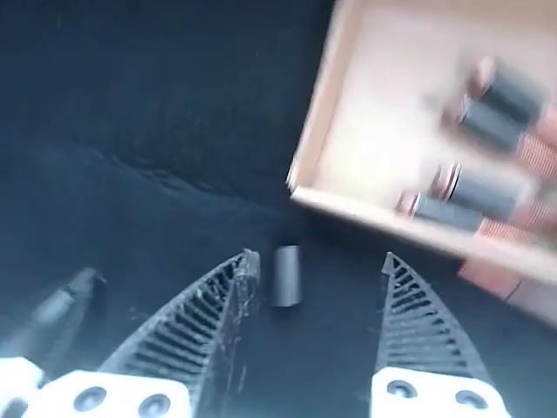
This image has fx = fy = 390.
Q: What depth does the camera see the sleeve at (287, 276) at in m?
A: About 0.248 metres.
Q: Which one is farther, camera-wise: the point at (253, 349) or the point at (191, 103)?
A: The point at (191, 103).
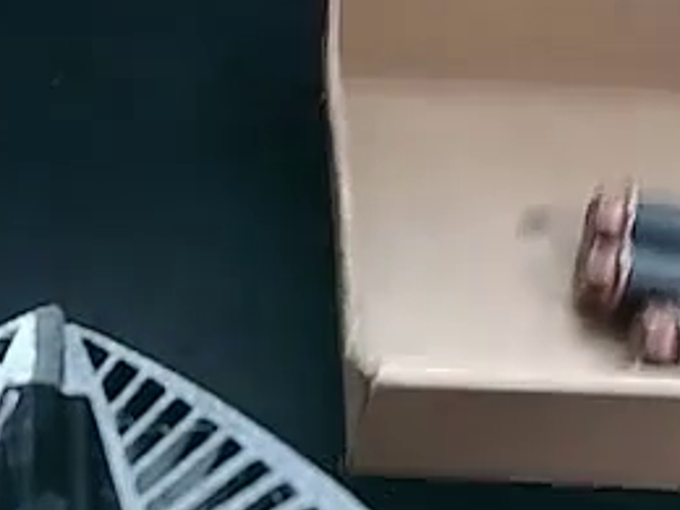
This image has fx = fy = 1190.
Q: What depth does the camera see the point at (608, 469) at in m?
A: About 0.314 metres.
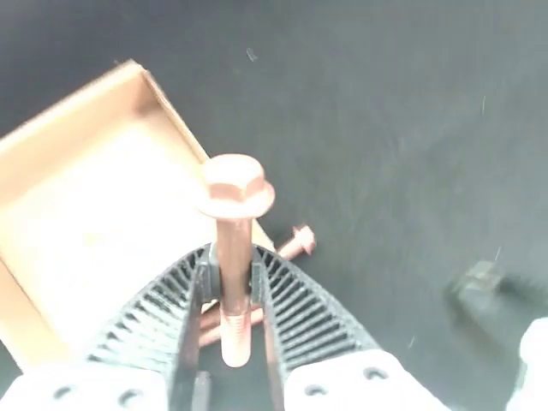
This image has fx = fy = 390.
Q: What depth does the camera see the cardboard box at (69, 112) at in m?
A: About 0.234 metres.
